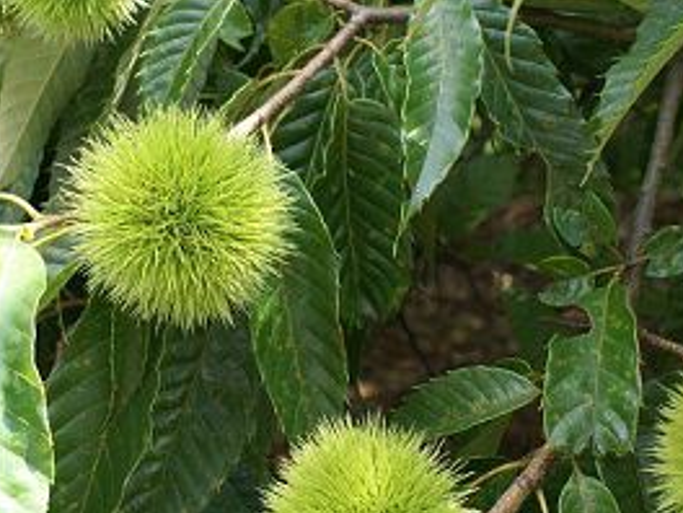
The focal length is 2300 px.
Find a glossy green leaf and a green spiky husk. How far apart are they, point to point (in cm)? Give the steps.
Glossy green leaf: at (94, 449), depth ≈ 64.4 cm
Green spiky husk: at (177, 216), depth ≈ 60.5 cm
Gap across the image ≈ 6.9 cm
Depth gap = 64.4 - 60.5 = 3.9 cm
Distance = sqrt(gap across the image^2 + depth gap^2) = sqrt(6.9^2 + 3.9^2) = 7.9 cm
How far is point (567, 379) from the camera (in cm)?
64.0
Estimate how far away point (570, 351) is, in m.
0.646
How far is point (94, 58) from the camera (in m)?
0.774
